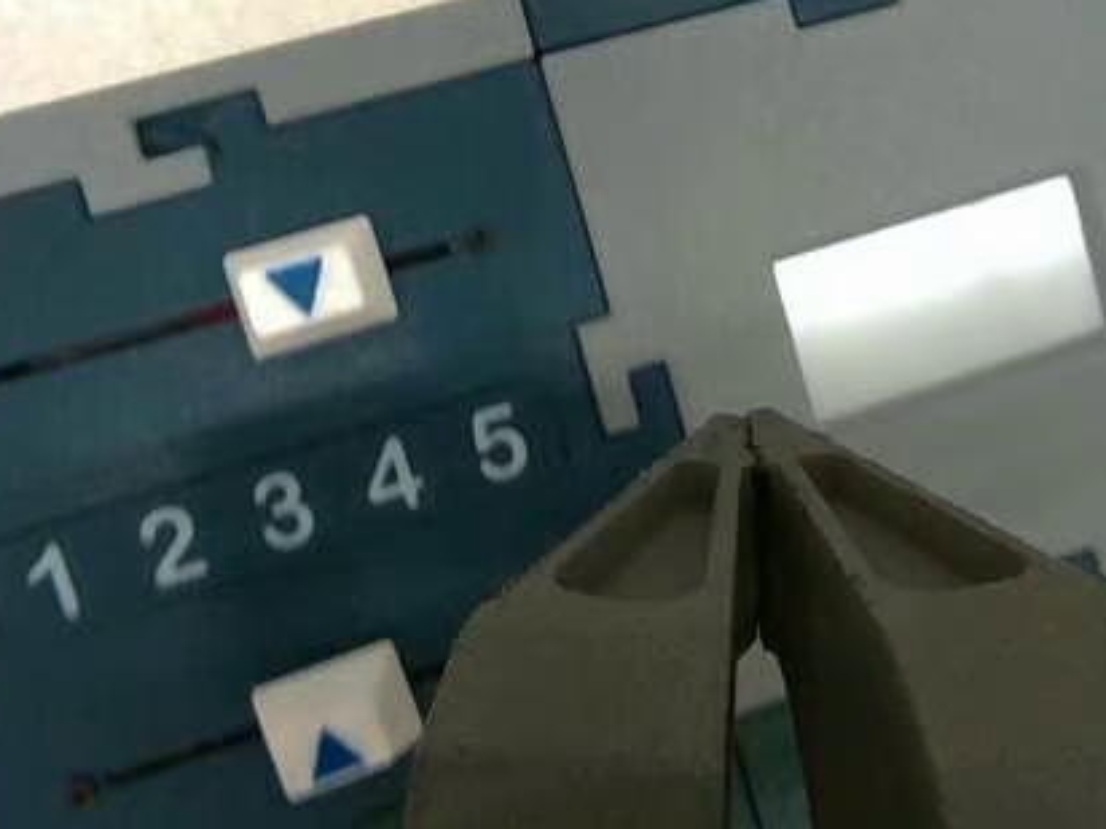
To slide the white knob to the nearest side edge of the photo, which way should it move, right or left?
=> left
Suppose the white knob gets bumped leftward in the photo. Does that move it toward the centre?
=> no
Cropping slivers off the image's upper edge, which object is lost sooner, the white knob or the top slider?
=> the top slider
Does a rightward nudge carry the top slider away from the centre or toward the centre of the image?
=> toward the centre
